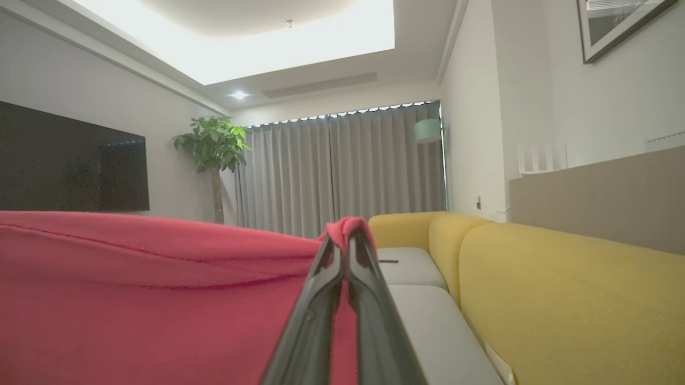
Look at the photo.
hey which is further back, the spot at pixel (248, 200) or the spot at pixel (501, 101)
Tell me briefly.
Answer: Looks like the spot at pixel (248, 200).
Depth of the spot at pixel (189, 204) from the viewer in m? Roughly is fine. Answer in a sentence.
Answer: It's 3.1 metres away.
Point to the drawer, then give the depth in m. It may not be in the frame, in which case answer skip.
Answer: skip
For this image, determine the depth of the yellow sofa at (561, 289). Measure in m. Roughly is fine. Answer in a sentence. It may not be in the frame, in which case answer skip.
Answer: That's 0.5 metres.
